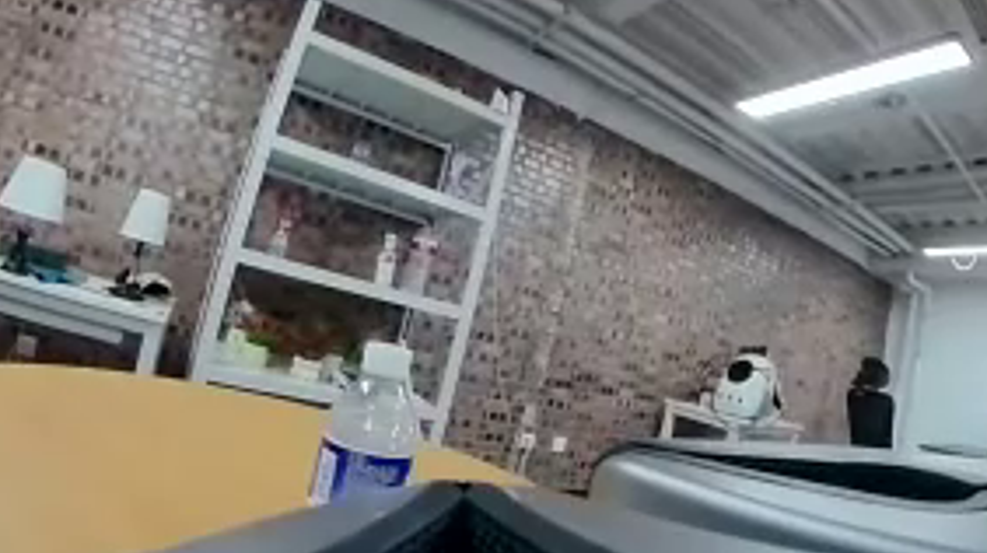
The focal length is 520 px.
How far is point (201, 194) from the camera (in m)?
2.249
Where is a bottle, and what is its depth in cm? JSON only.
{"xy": [369, 442], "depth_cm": 31.3}
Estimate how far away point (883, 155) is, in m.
3.499
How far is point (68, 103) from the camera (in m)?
2.015
